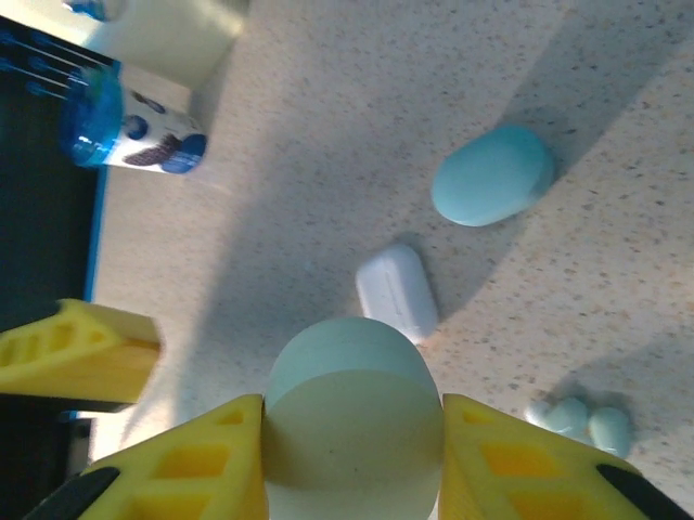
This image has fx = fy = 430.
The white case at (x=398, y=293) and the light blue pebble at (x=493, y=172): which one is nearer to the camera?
the light blue pebble

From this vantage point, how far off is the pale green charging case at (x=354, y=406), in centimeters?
around 8 cm

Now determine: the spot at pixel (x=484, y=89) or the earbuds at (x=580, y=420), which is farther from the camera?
the spot at pixel (x=484, y=89)

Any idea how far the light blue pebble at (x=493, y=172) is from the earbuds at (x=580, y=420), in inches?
around 5 in

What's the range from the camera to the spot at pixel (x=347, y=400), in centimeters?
around 8 cm

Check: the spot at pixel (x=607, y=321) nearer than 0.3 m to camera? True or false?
true

